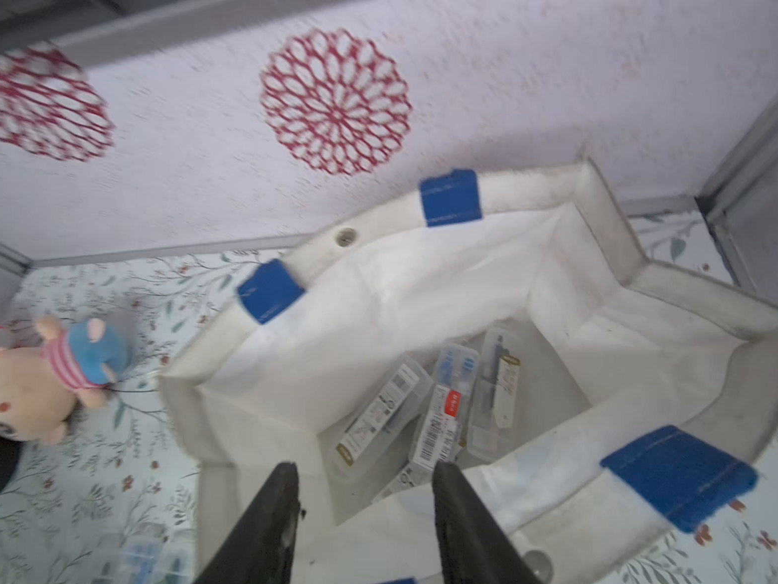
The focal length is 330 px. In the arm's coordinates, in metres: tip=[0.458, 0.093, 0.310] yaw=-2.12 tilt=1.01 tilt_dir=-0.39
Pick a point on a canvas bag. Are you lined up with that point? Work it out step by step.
Canvas bag: at (657, 350)
Where the gripper would land, going straight down: (419, 493)
Offset right in the picture ≈ 0.155 m
Offset up in the picture ≈ 0.074 m
Picture right, in the arm's axes = (cos(yaw), sin(yaw)) = (cos(-2.12), sin(-2.12)) = (-0.522, -0.853)
Picture up, in the arm's axes = (-sin(yaw), cos(yaw)) = (0.853, -0.522)
Move = offset right × picture right + offset up × picture up = 0.155 × (-0.522, -0.853) + 0.074 × (0.853, -0.522) = (-0.018, -0.171) m
New position = tip + move = (0.458, 0.093) + (-0.018, -0.171) = (0.440, -0.078) m
Distance to move = √((-0.018)² + (-0.171)²) = 0.172 m
Lined up (within 0.02 m)? 0.172 ≥ 0.02, so no
